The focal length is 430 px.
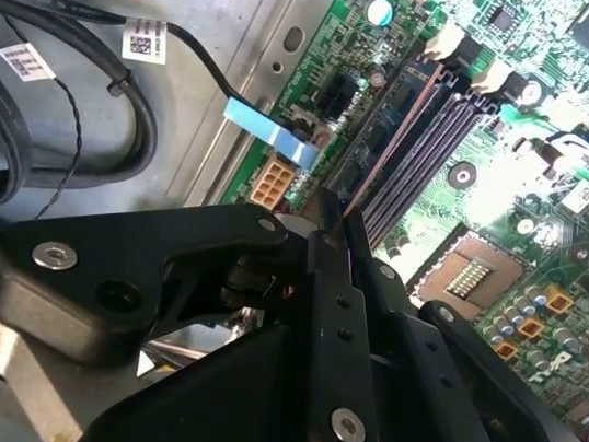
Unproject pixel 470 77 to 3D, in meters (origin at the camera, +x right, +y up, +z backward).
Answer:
(0.060, 0.049, -0.146)

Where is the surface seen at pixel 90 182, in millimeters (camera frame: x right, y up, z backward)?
(-84, 16, -182)

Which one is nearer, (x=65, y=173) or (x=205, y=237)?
(x=205, y=237)

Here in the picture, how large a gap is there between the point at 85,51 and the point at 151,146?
41 millimetres

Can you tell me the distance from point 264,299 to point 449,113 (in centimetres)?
9.9

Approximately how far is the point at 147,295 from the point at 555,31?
0.526 ft

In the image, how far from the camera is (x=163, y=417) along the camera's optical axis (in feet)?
0.198

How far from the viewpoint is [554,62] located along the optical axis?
154 mm

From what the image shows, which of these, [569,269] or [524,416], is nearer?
[524,416]

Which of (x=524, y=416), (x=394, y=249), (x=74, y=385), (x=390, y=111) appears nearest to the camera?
(x=74, y=385)

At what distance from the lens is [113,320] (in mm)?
66

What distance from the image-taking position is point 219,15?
16.2 centimetres

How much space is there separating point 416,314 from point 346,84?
0.269 ft

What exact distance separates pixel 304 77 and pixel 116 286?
110mm

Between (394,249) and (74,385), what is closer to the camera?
(74,385)

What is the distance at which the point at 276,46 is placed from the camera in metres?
0.163

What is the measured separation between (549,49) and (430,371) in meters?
0.133

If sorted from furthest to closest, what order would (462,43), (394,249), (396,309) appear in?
1. (394,249)
2. (462,43)
3. (396,309)

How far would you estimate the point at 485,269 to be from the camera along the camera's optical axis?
0.646ft

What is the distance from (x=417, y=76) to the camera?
0.150 metres

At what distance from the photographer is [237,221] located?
10.6 centimetres

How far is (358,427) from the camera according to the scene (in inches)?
2.47

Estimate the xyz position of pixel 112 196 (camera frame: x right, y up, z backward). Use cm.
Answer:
(-8.1, 1.1, -19.7)
